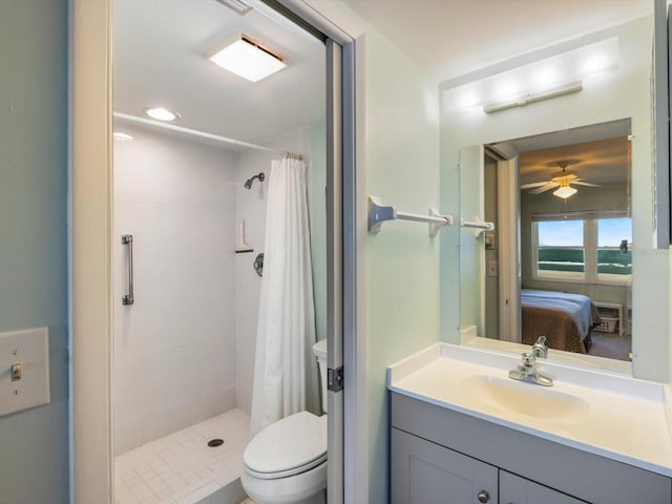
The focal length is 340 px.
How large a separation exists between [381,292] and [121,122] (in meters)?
1.98

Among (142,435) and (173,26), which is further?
(142,435)

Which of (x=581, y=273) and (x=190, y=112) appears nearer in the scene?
(x=581, y=273)

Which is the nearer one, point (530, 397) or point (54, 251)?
point (54, 251)

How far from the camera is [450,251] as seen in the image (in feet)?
5.71

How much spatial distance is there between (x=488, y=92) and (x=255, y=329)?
2191mm

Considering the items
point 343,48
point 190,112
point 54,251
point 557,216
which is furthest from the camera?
point 190,112

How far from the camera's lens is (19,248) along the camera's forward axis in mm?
536

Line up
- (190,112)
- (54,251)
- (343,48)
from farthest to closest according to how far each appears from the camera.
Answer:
1. (190,112)
2. (343,48)
3. (54,251)

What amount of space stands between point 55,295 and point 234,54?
4.03 ft

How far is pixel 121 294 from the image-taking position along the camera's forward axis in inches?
88.7

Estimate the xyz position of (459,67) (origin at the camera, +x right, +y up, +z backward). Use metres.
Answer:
(0.58, 0.87, -1.59)

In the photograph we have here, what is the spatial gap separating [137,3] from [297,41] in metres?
0.56

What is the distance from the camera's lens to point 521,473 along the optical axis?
1062mm

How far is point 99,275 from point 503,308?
5.38 ft

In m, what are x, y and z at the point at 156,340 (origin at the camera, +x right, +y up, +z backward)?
(-1.27, -0.63, -2.39)

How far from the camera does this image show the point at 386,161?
4.45 feet

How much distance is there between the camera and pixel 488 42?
1390 mm

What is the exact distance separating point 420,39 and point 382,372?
1341 millimetres

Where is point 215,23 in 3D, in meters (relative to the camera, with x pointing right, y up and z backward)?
(-0.44, 0.84, -1.24)

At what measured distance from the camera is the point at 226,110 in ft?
6.64

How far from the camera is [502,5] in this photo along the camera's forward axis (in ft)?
3.84

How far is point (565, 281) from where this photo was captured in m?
1.50
